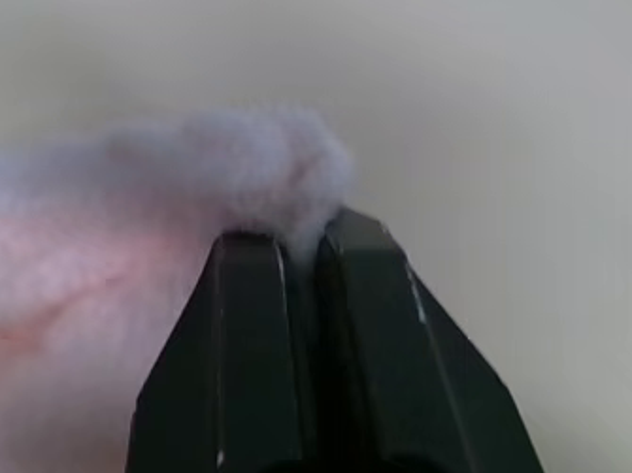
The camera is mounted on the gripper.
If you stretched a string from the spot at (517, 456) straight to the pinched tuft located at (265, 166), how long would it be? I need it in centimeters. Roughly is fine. 4cm
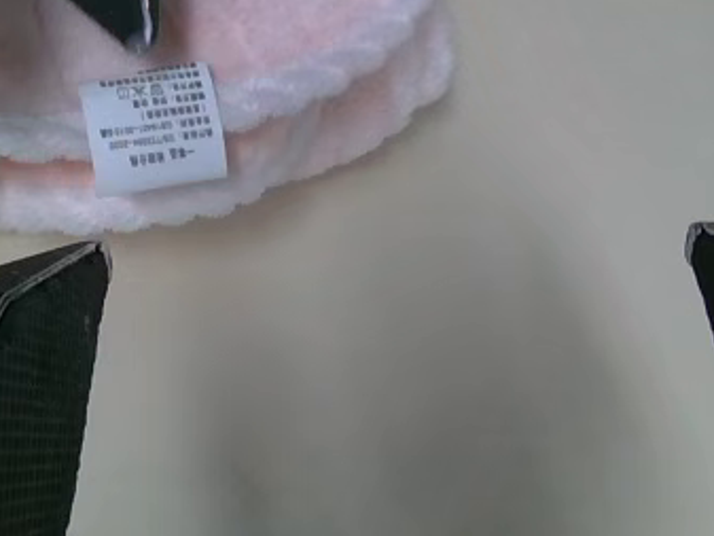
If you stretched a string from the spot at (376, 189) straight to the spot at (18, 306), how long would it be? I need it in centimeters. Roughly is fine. 15cm
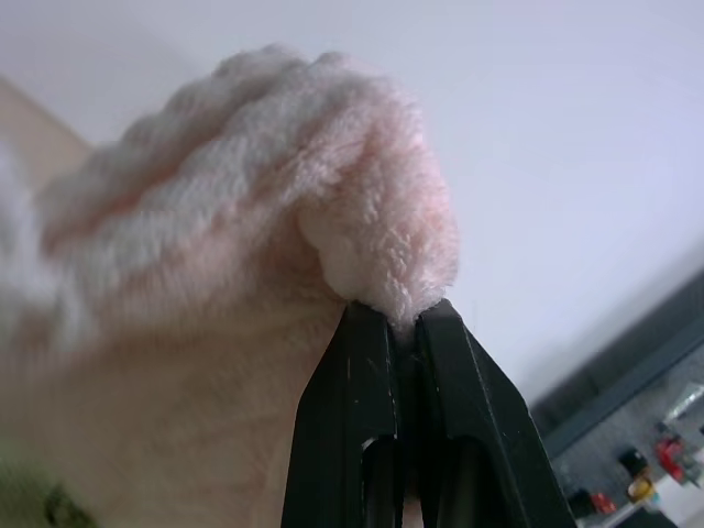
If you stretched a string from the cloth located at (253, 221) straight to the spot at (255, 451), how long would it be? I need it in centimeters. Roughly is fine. 5cm
